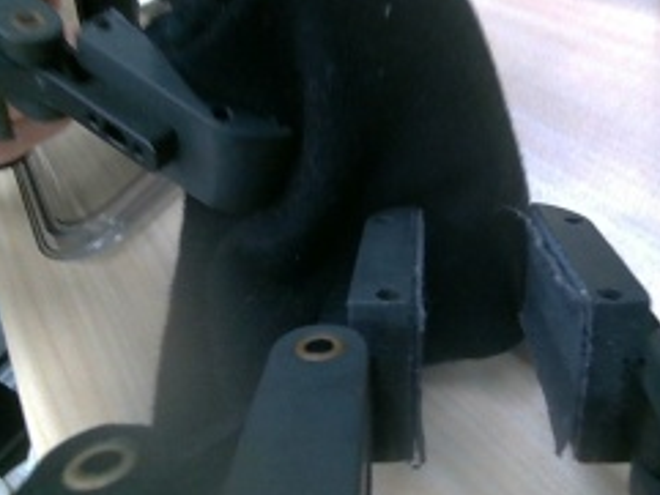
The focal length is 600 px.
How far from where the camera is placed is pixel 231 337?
0.317 ft

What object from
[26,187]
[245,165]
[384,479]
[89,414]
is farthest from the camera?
[26,187]

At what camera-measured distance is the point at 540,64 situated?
0.511 feet

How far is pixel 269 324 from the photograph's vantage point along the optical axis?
0.094 metres

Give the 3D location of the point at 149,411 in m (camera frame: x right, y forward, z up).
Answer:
(-0.046, 0.166, -0.043)

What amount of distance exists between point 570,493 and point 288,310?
0.060 meters

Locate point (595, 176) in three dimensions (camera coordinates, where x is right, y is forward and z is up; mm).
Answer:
(61, 130, 16)

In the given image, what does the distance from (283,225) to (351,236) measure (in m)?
0.011

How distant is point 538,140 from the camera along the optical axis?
0.143 metres

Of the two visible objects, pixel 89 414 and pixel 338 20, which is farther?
pixel 89 414

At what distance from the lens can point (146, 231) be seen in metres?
0.209

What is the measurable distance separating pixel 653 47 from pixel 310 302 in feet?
0.371

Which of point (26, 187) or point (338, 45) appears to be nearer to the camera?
point (338, 45)

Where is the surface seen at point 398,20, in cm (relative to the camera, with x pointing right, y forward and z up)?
(1.2, 10.1, 4.0)

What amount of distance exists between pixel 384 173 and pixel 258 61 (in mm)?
29

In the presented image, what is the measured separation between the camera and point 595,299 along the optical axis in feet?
0.214

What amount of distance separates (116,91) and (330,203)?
4.5 centimetres

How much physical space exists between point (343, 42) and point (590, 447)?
0.244 ft

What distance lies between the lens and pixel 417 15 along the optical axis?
0.101 meters

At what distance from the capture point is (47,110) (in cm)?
11.7

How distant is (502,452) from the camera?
0.367 ft

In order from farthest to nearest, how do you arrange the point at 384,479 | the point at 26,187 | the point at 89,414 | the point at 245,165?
the point at 26,187 > the point at 89,414 > the point at 384,479 > the point at 245,165

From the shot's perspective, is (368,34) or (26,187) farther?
(26,187)
